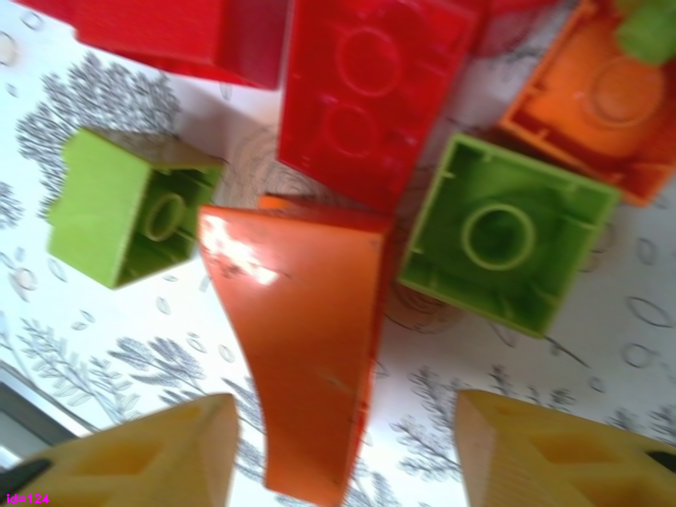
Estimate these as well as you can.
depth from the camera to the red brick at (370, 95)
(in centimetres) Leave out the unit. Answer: 8.2
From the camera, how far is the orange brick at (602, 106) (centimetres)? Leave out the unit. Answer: 7.8
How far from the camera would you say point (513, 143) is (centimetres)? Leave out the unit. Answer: 8.6
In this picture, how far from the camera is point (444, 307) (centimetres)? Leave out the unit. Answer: 10.8
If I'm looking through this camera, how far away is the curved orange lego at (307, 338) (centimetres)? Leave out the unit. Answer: 8.5
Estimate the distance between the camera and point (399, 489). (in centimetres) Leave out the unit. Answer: 12.2
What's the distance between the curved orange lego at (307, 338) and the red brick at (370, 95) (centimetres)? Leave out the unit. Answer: 5.1
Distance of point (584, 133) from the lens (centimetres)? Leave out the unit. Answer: 8.0
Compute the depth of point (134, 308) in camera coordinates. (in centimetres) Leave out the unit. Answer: 13.1
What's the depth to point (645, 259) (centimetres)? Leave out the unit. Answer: 9.5
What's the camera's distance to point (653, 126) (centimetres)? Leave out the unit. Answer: 7.8
